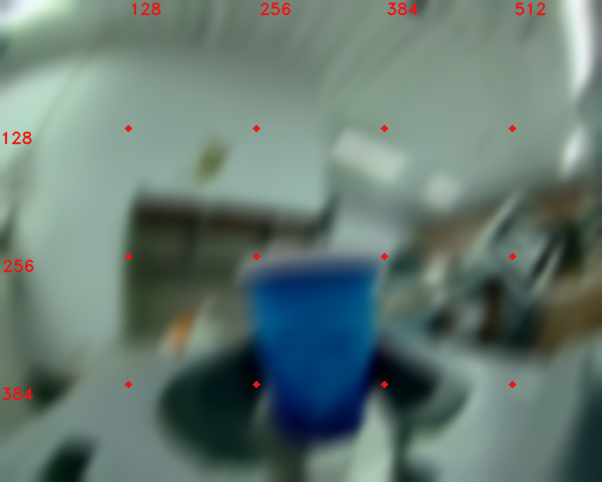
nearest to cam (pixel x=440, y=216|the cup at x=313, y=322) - The cup at x=313, y=322.
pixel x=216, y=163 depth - 73 cm.
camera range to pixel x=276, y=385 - 8 cm.
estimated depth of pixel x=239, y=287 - 82 cm.
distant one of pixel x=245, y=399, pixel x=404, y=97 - Pixel x=404, y=97.
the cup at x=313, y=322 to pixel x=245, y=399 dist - 6 cm.
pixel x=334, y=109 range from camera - 190 cm.
